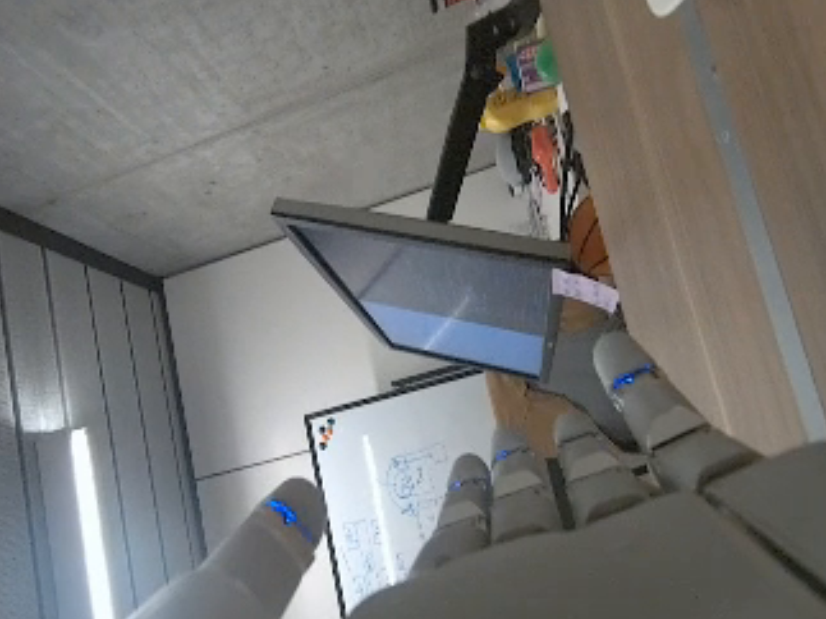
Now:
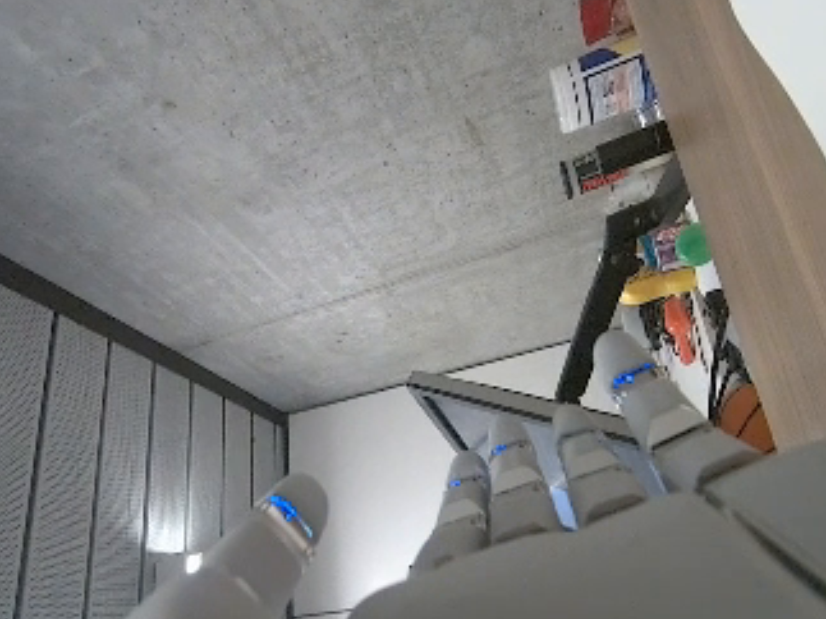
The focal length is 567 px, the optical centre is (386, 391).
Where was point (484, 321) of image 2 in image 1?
[360, 162]
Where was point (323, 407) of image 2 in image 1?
[200, 268]
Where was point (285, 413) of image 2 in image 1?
[158, 277]
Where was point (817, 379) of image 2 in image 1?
[627, 152]
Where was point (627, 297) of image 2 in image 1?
[494, 122]
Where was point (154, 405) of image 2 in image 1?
[2, 277]
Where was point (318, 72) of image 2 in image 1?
out of view
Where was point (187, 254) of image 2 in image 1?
[7, 90]
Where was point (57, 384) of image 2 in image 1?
out of view
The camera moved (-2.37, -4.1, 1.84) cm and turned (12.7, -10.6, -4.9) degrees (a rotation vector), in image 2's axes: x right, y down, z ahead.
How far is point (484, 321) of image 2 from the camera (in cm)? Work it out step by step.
In image 1: (360, 162)
Lens distortion: small, but non-square pixels can throw off triangulation
Estimated depth ≈ 219.7 cm
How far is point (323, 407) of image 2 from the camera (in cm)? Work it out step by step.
In image 1: (200, 268)
Lens distortion: small, but non-square pixels can throw off triangulation
Estimated depth ≈ 277.7 cm
